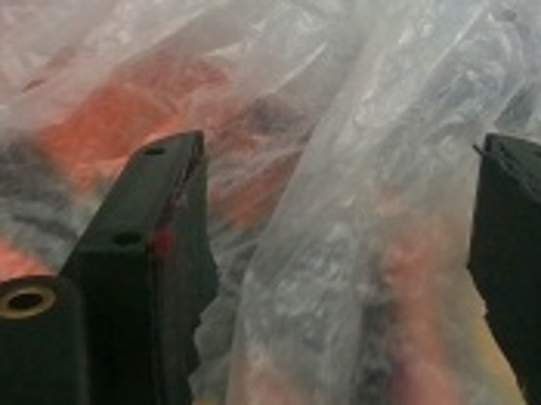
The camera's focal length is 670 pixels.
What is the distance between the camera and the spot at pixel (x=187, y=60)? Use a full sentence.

Measured from the camera, the spot at pixel (x=187, y=60) is 15.0 centimeters away.

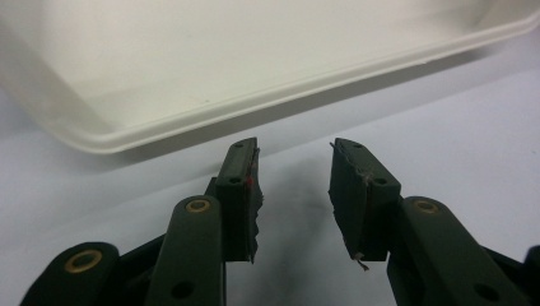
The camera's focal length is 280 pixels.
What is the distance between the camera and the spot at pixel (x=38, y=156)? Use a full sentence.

Measured from the camera, the spot at pixel (x=38, y=156) is 14.4 centimeters away.

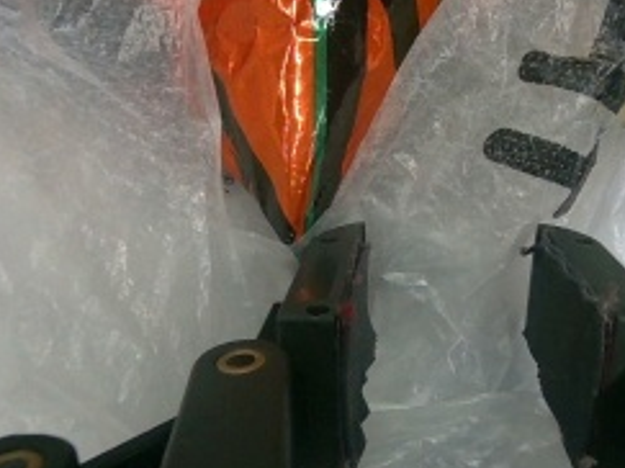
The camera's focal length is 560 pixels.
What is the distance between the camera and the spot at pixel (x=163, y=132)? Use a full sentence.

Measured from the camera, the spot at pixel (x=163, y=132) is 13.4 centimeters away.

